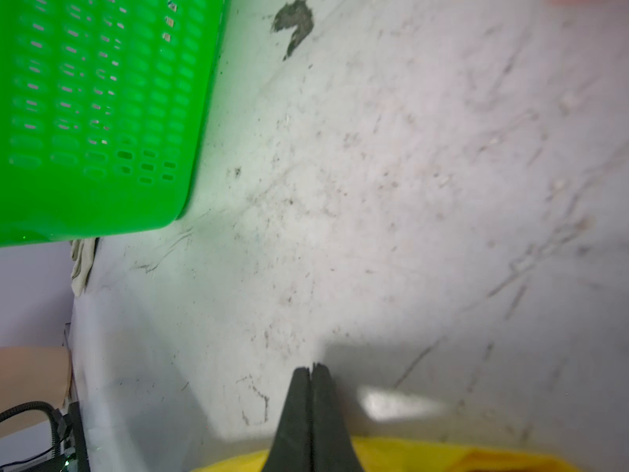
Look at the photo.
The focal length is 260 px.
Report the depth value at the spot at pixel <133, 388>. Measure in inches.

Estimated at 9.3 in.

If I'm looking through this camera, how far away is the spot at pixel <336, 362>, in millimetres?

About 96 mm from the camera.

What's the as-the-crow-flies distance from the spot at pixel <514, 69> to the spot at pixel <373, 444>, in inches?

Around 4.1 in, point to point.

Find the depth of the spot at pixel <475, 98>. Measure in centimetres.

7.1 cm, roughly.

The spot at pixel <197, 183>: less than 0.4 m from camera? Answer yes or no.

Yes

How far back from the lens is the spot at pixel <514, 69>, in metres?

About 0.066 m.

